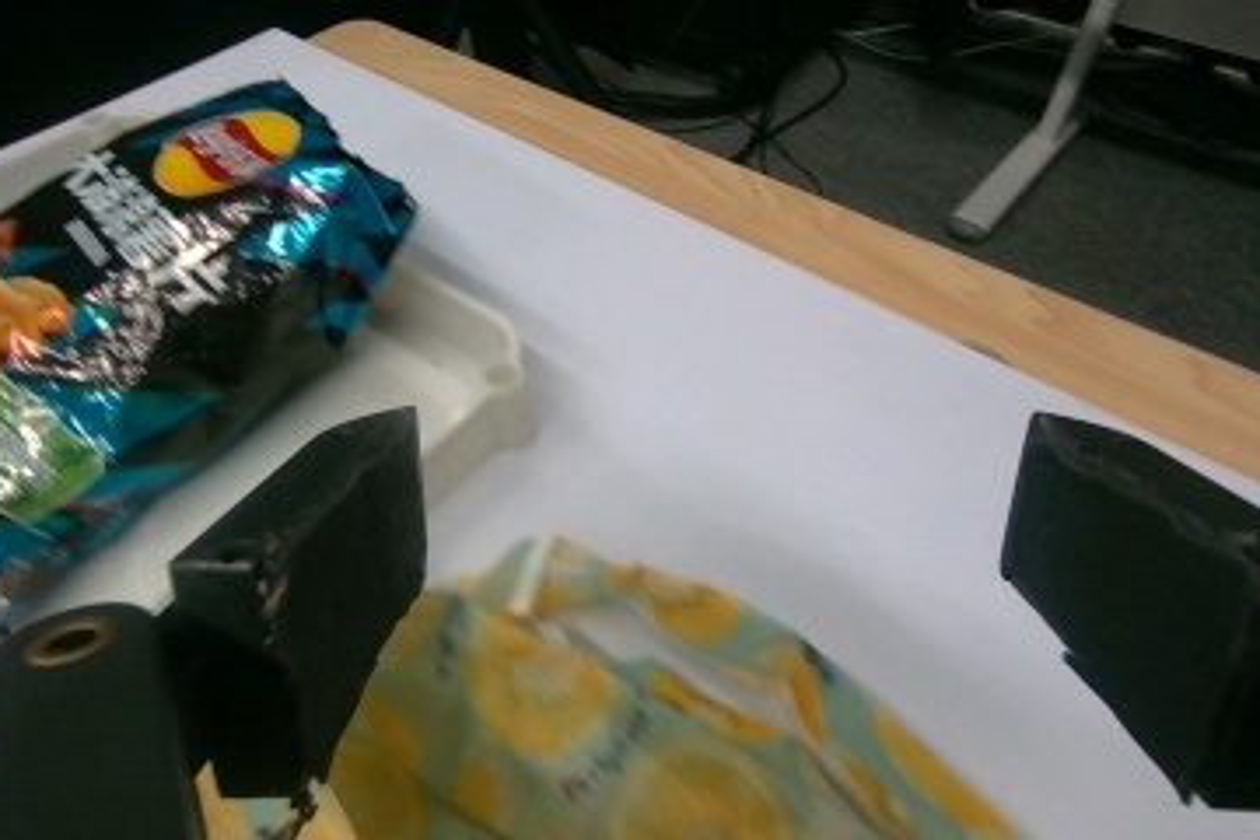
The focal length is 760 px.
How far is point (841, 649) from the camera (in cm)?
26.5
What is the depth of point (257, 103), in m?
0.322
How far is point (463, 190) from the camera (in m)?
0.430
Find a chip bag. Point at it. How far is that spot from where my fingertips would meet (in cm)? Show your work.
Where the fingertips would meet: pixel (698, 478), depth ≈ 11.2 cm
Chip bag: pixel (148, 302), depth ≈ 27.3 cm
Forward = object depth - fingertip depth = 27.3 - 11.2 = 16.1 cm
Right of the fingertips ≈ -18.6 cm
Down from the fingertips ≈ -5.1 cm
Distance = √(forward² + right² + down²) = √(16.1² + (-18.6)² + (-5.1)²) = 25.1 cm
